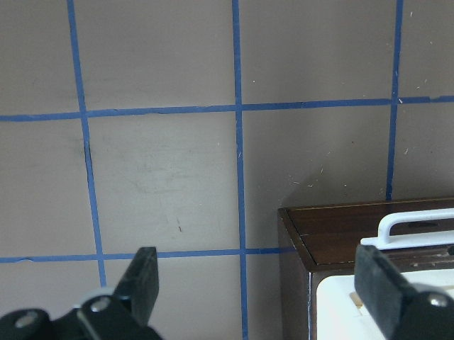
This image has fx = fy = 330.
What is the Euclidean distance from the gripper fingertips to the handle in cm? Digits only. 27.4
